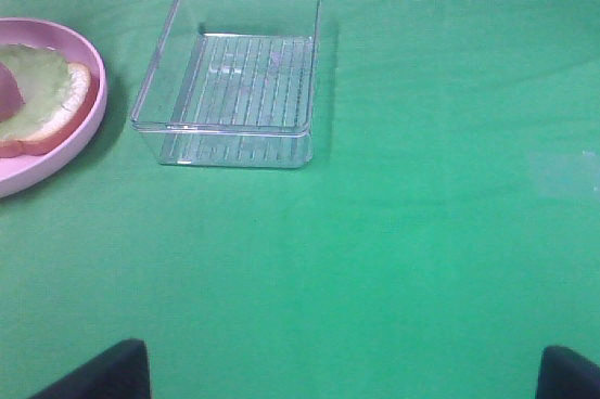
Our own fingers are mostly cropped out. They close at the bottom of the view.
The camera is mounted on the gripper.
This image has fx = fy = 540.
**Tell me how far the end effector's fingertips are from the bread at x=73, y=108.
[a] 16 inches [b] 33 inches [c] 4 inches [d] 8 inches**
[a]

